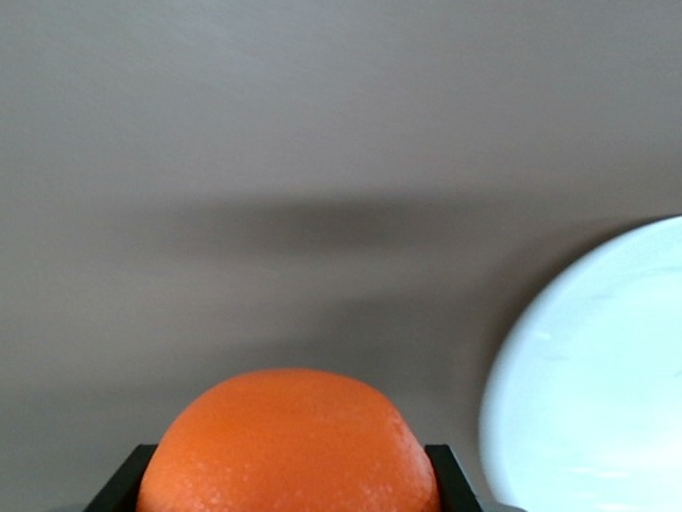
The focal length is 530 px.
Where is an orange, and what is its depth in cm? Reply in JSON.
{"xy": [290, 478], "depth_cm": 12.0}
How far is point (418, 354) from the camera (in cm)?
31.0
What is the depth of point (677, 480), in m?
0.343
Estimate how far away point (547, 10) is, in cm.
26.3
